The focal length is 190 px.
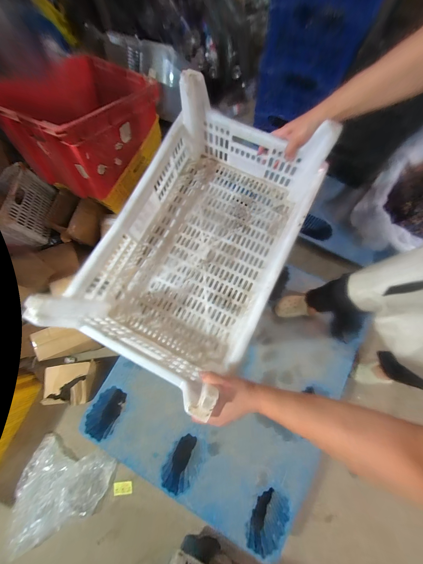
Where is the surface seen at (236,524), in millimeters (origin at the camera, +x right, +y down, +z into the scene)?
(109, 1042, 808)

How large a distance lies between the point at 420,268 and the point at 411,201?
84.2 centimetres

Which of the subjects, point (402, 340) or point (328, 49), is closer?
point (402, 340)

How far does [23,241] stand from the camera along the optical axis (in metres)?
0.994

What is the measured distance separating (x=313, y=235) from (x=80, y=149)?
3.618ft

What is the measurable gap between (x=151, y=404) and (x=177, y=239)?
820mm

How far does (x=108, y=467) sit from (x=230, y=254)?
119.1 cm

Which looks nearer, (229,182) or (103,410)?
(229,182)

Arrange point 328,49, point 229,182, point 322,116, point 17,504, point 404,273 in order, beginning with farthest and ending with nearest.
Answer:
point 17,504 → point 328,49 → point 229,182 → point 404,273 → point 322,116

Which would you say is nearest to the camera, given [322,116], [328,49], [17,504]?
[322,116]

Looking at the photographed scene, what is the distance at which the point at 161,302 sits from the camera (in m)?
0.497

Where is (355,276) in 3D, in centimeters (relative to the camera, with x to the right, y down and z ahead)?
(38.5, -1.5, 50.3)

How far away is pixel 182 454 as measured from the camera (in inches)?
33.98

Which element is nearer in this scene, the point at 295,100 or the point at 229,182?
the point at 229,182

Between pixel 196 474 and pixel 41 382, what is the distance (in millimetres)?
931

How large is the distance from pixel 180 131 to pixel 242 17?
1.387 m

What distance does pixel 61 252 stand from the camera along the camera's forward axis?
1.040m

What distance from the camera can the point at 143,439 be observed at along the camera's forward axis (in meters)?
0.864

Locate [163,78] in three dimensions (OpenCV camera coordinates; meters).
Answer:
(-0.232, -0.978, 0.907)

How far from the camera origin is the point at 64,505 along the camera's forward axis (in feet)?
2.783

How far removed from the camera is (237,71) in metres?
1.184

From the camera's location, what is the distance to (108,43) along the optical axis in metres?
0.806

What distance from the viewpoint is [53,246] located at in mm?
1050
